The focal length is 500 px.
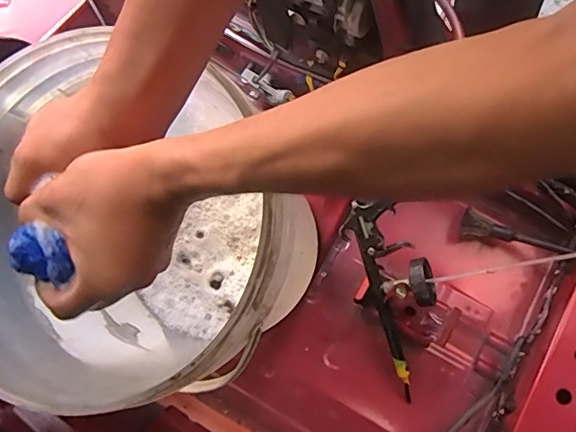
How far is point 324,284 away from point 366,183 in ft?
1.57

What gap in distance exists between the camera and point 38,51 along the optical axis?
413mm

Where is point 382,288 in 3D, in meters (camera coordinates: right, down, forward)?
(0.123, 0.094, 0.647)

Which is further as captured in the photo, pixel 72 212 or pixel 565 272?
pixel 565 272

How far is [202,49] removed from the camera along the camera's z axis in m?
0.33

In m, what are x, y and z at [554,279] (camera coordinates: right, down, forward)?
(0.360, 0.086, 0.669)

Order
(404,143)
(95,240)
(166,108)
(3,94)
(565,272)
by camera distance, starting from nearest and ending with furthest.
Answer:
(404,143) → (95,240) → (166,108) → (3,94) → (565,272)

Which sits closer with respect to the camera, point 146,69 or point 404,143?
point 404,143

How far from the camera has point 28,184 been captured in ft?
1.07

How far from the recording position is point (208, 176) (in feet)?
0.94

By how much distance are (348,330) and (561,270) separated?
0.30 metres

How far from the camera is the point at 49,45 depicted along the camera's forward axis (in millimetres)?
410

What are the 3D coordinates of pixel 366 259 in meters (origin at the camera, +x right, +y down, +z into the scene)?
(0.104, 0.057, 0.657)

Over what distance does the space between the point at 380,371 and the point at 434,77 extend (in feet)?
1.80

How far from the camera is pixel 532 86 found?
0.664ft

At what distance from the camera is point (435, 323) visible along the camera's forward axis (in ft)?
2.15

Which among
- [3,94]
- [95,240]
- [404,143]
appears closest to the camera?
[404,143]

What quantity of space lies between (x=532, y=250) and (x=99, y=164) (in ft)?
2.08

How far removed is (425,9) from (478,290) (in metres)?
0.41

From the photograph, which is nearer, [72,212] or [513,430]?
[72,212]

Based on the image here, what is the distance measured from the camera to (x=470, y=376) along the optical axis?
2.241 ft

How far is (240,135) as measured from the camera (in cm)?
27.8

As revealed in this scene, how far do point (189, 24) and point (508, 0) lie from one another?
451 mm
